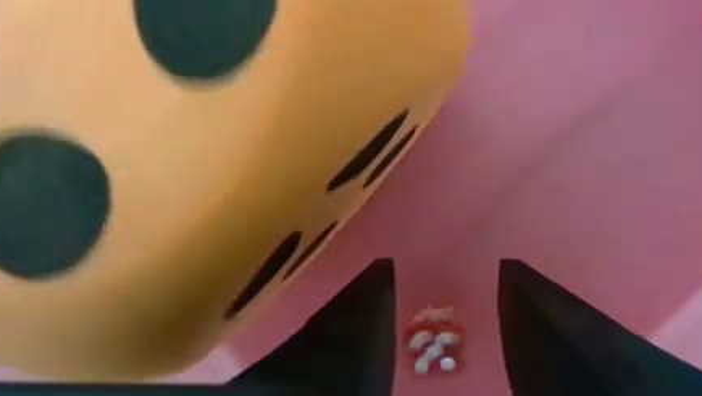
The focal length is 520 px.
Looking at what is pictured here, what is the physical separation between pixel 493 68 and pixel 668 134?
4.6 cm

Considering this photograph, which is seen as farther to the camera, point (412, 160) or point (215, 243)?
point (412, 160)

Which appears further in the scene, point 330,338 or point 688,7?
point 688,7

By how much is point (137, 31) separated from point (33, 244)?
0.026 m

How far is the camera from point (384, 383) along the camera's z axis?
8.5 centimetres

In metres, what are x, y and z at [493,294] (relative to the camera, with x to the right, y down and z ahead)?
(0.036, 0.024, 0.130)

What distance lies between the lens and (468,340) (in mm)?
131

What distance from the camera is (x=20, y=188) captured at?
5.8 centimetres

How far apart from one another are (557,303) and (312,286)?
0.231 ft

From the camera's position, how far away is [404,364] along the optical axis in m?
0.134

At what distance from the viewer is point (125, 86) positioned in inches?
2.17

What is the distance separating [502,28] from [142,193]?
0.335 feet

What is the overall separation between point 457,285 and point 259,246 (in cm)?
7.9

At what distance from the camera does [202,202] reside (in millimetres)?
56

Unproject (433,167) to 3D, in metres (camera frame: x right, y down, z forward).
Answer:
(0.021, -0.008, 0.131)

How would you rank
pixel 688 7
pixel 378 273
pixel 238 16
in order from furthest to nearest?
pixel 688 7
pixel 378 273
pixel 238 16

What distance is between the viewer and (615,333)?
0.071 metres

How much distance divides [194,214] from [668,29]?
12.3 centimetres

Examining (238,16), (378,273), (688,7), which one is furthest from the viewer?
(688,7)

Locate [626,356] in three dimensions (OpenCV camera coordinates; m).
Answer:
(0.035, 0.020, 0.064)

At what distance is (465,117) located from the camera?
0.130 m

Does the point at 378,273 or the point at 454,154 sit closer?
the point at 378,273

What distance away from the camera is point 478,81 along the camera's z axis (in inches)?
5.08
